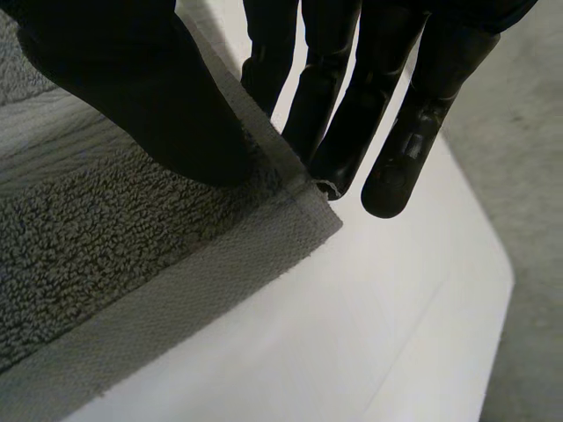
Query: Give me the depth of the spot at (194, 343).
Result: Approximately 7.7 inches.
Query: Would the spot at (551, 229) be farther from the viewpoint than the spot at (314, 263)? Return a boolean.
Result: True
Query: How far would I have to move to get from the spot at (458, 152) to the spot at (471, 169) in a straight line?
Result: My estimate is 1.4 inches.
